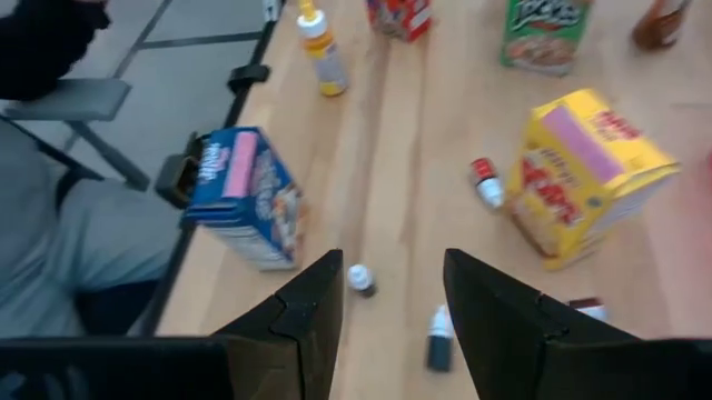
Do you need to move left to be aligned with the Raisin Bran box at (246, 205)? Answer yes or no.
yes

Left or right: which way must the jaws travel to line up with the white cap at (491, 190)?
right

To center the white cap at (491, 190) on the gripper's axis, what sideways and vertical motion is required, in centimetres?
10.8 centimetres right; 4.6 centimetres down

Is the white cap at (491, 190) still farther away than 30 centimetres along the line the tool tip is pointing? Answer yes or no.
no

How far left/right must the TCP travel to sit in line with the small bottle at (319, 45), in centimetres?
5.2 centimetres left

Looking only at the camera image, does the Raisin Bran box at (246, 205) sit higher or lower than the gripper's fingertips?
higher

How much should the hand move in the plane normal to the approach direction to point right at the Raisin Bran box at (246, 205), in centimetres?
8.6 centimetres left; 3.0 centimetres down

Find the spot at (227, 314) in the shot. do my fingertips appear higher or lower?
higher

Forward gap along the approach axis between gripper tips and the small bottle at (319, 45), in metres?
~0.322 metres

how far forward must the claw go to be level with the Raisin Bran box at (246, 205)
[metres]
~0.129 metres

